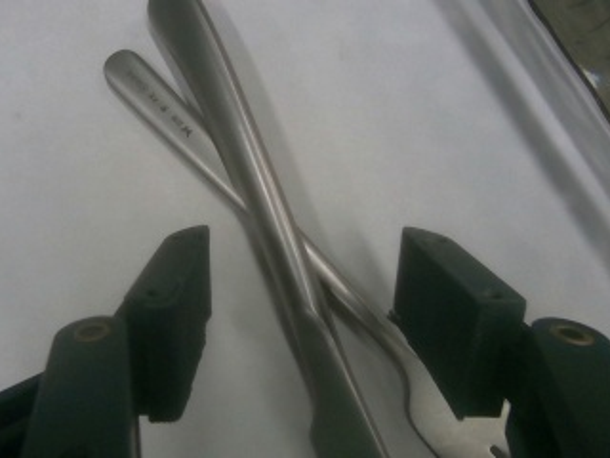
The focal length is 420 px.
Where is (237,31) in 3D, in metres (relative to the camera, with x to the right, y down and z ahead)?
(-0.022, -0.064, 0.132)

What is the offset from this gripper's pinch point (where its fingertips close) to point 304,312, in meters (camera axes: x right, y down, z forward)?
(0.001, 0.015, 0.004)

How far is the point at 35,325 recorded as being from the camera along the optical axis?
0.114 m

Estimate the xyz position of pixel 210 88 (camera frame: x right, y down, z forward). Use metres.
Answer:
(-0.028, -0.042, 0.122)

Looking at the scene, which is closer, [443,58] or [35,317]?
[35,317]

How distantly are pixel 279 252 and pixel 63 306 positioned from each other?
0.066 m

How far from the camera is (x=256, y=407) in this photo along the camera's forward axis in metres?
0.116

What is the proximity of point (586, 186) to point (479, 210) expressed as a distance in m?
0.033

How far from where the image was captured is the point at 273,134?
0.419 feet

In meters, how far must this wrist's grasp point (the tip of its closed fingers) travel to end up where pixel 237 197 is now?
0.028

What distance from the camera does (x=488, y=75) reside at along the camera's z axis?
13.5 centimetres

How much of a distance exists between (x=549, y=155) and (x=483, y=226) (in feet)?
0.101

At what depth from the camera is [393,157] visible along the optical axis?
0.424 ft

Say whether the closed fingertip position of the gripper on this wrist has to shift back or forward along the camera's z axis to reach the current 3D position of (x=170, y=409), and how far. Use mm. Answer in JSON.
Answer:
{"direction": "back", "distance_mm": 43}

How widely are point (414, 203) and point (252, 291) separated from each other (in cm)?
5.5

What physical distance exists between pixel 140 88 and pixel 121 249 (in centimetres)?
5.1

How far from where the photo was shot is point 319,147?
12.8 centimetres

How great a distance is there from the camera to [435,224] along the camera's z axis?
12.7 cm

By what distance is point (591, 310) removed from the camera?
0.415ft

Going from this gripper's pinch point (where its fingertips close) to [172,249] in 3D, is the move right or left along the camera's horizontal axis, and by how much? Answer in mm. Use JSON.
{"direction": "left", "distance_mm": 26}

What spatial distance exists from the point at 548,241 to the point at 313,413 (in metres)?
0.085

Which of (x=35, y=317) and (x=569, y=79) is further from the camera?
(x=569, y=79)

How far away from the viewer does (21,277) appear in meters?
0.116

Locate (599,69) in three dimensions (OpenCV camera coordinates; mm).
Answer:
(84, -46, 127)

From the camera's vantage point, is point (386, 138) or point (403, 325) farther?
point (386, 138)
